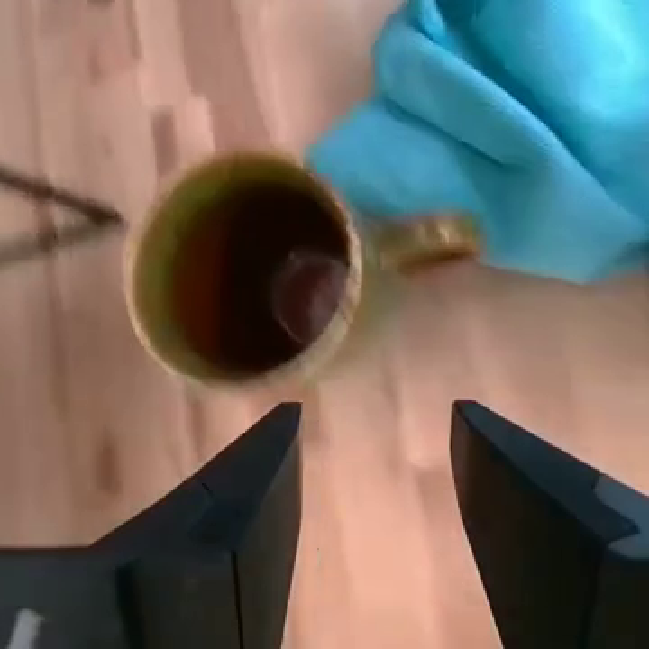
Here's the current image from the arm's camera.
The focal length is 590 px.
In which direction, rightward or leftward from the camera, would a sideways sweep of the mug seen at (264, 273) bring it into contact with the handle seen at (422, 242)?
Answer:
rightward
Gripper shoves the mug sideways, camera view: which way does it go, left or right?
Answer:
left
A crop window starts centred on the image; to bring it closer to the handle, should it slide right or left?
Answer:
right
